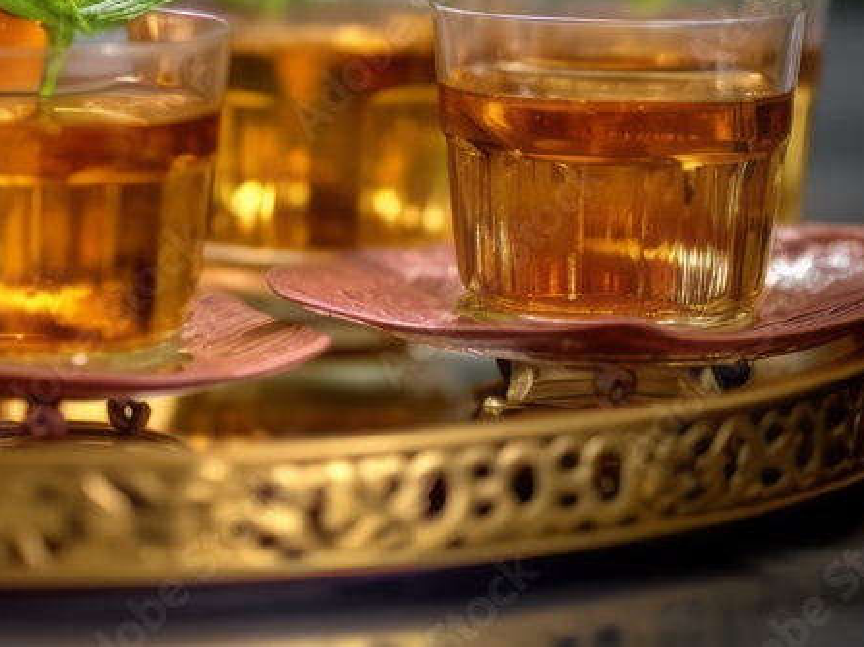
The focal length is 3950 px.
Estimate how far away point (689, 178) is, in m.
0.743
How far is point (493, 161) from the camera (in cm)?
75.6
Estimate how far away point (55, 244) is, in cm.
71.2
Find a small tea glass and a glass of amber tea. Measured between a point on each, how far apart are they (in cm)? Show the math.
Small tea glass: at (35, 174), depth ~ 70.7 cm
Glass of amber tea: at (615, 143), depth ~ 74.5 cm
Gap in the image plane ~ 11.0 cm
Depth gap = 74.5 - 70.7 = 3.8 cm
Straight-line distance = sqrt(gap in the image plane**2 + depth gap**2) = sqrt(11.0**2 + 3.8**2) = 11.6 cm
